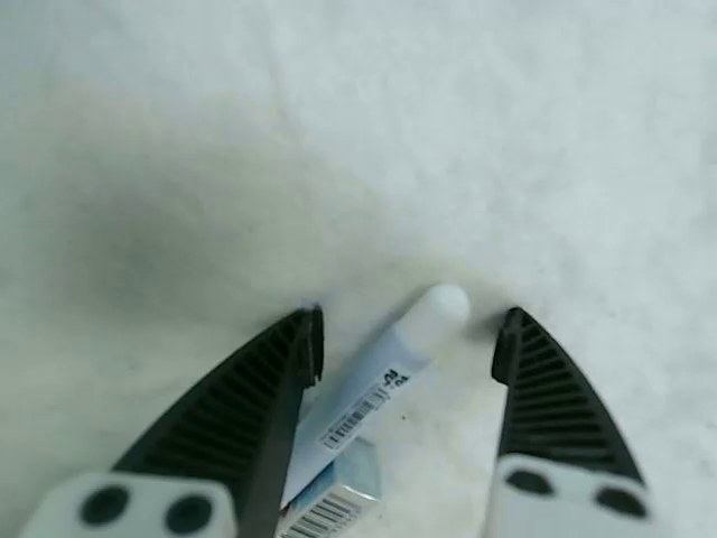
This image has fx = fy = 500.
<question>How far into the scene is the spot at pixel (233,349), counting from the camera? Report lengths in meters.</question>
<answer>0.139</answer>
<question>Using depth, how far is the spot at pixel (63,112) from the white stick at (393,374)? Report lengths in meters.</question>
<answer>0.098</answer>
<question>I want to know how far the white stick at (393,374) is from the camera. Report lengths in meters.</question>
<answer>0.131</answer>
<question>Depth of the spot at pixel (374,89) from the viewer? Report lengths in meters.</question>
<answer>0.105</answer>
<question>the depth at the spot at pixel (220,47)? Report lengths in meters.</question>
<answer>0.103</answer>
